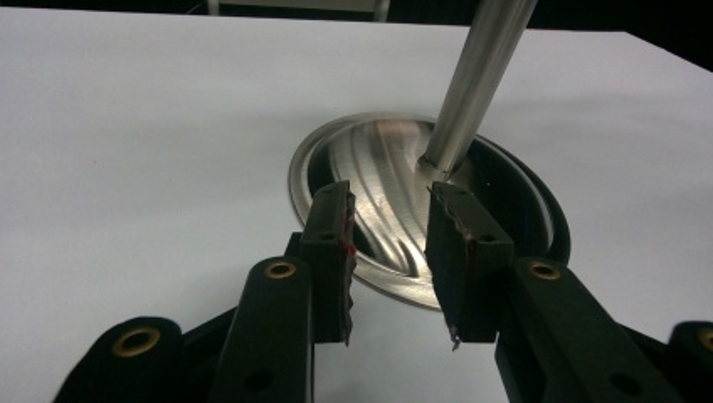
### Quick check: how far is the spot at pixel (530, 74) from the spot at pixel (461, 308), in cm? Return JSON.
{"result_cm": 34.9}

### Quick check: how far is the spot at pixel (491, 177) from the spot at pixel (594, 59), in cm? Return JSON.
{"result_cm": 34.8}

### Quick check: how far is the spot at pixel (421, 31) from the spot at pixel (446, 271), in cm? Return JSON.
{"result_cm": 37.2}

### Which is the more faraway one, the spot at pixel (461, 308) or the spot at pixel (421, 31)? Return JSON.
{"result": "spot at pixel (421, 31)"}

